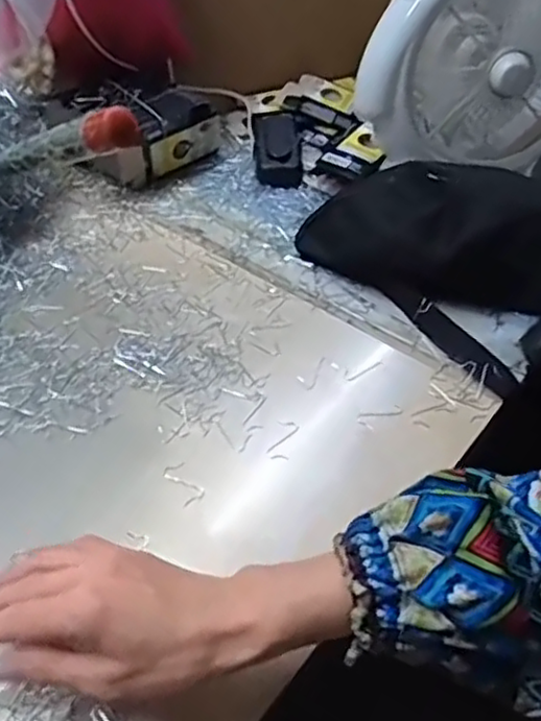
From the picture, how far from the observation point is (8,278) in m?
0.635

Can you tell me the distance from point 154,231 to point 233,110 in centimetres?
21.6

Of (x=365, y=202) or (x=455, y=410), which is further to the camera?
(x=365, y=202)

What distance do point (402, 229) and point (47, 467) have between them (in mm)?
334

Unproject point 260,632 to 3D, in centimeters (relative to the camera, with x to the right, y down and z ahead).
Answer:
(-0.5, 13.5, 35.2)

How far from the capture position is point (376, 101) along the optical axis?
2.108ft

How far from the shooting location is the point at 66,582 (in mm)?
356

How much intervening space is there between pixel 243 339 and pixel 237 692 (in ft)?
0.898

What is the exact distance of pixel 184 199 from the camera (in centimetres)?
71.3

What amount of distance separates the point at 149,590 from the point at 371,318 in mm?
319

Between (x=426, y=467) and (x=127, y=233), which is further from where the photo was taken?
(x=127, y=233)

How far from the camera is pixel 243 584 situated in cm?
36.9

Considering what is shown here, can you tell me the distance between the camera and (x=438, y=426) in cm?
51.9

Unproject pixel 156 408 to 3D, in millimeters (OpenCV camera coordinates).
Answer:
(-87, 36, 531)

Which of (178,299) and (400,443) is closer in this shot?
(400,443)

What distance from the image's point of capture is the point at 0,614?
358mm

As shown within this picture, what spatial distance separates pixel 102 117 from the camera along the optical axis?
43.3 cm

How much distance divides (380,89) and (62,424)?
413 millimetres

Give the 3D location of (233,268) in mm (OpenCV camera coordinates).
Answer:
(-34, -85, 639)

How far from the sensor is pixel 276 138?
77.7cm

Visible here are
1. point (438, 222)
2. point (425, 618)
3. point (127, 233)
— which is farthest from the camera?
point (127, 233)

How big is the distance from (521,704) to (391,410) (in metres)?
0.213

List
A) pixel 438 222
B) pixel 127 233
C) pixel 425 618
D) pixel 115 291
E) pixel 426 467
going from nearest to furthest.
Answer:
pixel 425 618, pixel 426 467, pixel 438 222, pixel 115 291, pixel 127 233
